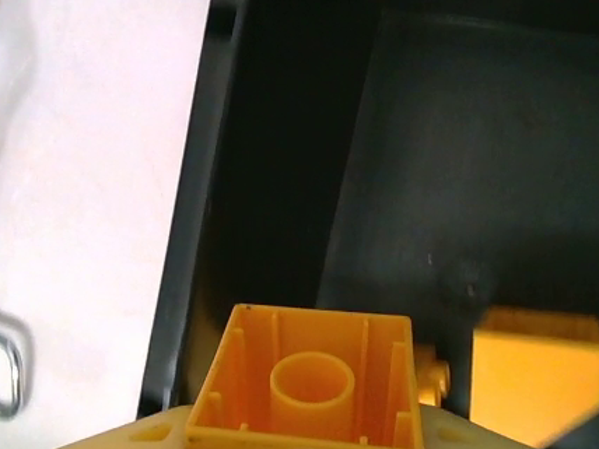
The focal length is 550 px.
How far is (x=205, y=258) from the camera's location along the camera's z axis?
0.406 feet

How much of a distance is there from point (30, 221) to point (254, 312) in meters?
0.19

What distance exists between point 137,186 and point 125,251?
1.09 inches

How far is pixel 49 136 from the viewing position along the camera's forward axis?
0.795ft

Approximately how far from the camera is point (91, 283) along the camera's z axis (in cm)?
23.8

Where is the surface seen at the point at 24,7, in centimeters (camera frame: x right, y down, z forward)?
(-12.2, -9.6, 24.3)

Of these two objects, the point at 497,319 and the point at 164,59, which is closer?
the point at 497,319

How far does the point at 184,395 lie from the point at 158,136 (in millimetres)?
118

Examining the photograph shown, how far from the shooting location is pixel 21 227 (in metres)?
0.25

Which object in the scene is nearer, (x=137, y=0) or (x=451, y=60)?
(x=451, y=60)

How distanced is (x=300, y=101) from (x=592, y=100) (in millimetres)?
82

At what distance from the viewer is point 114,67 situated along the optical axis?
0.736 ft

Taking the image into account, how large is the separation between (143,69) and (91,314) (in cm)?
10.7

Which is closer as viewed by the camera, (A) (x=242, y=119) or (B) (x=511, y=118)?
(A) (x=242, y=119)

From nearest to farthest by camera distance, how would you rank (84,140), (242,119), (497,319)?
(242,119) → (497,319) → (84,140)

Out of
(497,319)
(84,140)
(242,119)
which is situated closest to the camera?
(242,119)

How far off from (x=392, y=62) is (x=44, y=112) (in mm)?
157

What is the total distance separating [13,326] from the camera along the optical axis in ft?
0.86

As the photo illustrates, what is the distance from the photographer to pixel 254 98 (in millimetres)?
124

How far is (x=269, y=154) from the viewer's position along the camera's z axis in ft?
0.45

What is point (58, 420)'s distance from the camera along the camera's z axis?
0.25m

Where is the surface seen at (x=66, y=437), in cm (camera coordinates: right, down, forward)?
(-10.9, 9.9, 25.2)

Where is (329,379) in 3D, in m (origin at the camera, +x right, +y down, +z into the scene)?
(0.005, 0.025, 0.087)
